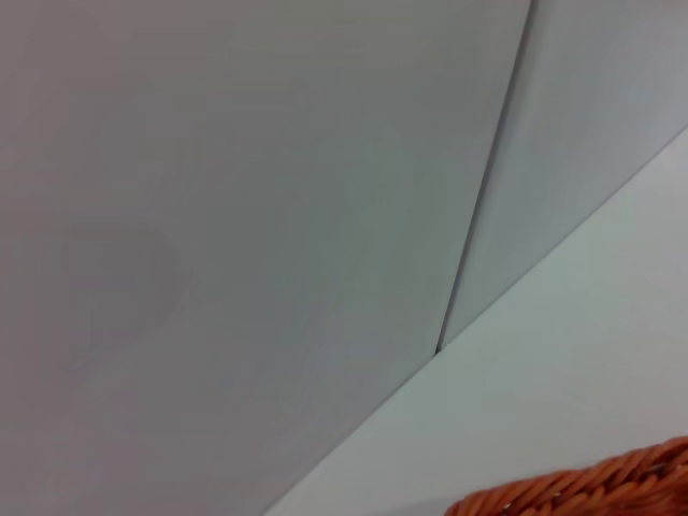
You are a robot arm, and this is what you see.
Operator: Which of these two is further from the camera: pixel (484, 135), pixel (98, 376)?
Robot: Pixel (484, 135)
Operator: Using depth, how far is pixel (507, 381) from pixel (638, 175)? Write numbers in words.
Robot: Two hundred forty-one millimetres
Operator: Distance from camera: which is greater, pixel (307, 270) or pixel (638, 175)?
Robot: Pixel (638, 175)
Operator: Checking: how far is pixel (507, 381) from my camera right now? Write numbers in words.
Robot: Three hundred sixty-three millimetres
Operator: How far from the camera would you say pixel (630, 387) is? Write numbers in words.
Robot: Three hundred sixty-four millimetres
